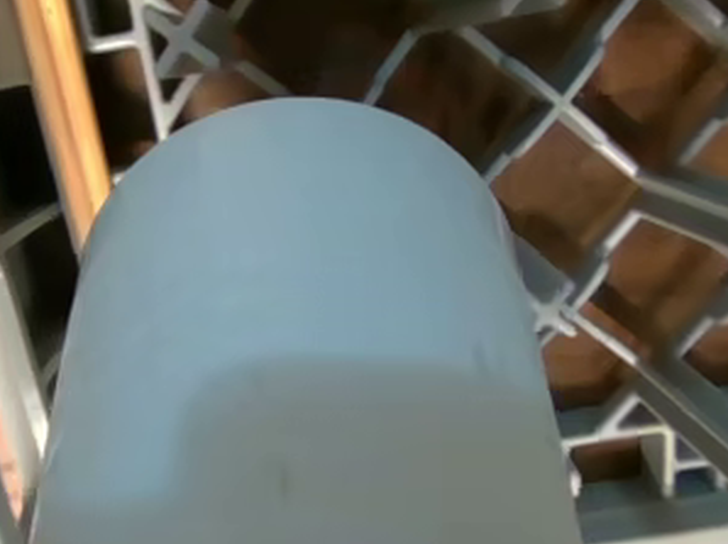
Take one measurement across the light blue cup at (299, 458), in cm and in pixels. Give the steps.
True span ~ 5.6 cm
Opposite edges: (47, 458), (565, 458)
Span in pixels = 565 - 47 = 518 px
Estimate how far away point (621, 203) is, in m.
0.215
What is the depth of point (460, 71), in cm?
20.6
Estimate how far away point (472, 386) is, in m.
0.081
